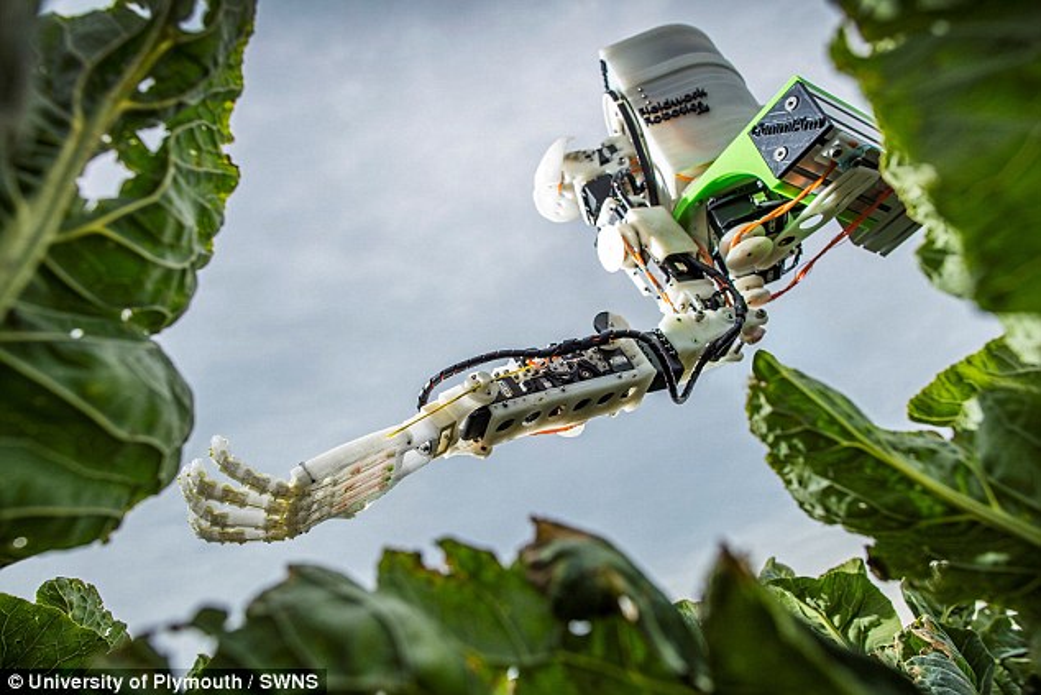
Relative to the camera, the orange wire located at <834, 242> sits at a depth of 1.38 m.
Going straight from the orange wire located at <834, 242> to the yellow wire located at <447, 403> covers 0.43 m.
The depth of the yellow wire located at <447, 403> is 1.26 m.
